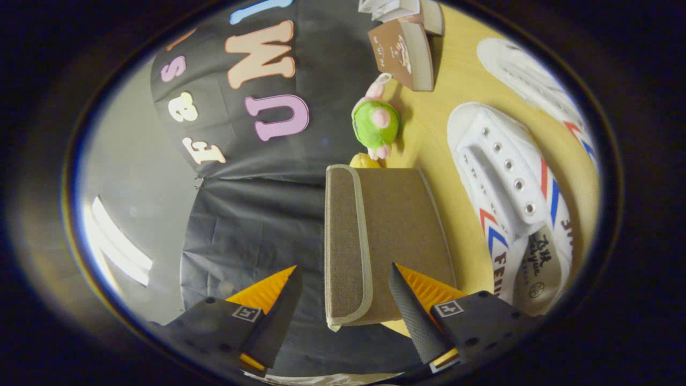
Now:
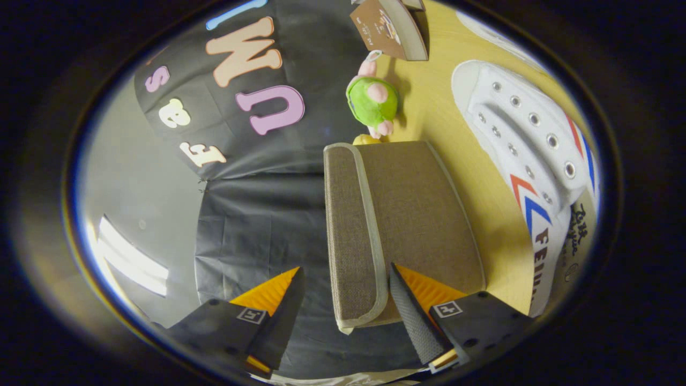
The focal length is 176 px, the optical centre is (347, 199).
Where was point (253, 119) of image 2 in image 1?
[258, 124]
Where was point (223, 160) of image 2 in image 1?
[222, 160]
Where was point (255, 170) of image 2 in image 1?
[252, 174]
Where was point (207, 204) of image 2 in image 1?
[201, 201]
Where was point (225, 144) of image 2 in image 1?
[227, 145]
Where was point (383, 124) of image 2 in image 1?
[382, 148]
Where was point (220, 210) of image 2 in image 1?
[213, 209]
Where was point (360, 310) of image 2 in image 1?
[348, 309]
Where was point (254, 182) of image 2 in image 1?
[250, 185]
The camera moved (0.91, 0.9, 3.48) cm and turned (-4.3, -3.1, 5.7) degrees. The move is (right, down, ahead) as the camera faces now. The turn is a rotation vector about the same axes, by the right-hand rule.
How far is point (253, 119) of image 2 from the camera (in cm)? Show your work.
In image 1: (258, 124)
Lens distortion: too large to triangulate
Estimated depth ~ 74.9 cm
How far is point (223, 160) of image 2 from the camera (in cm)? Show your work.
In image 1: (222, 160)
Lens distortion: too large to triangulate
Estimated depth ~ 103.1 cm
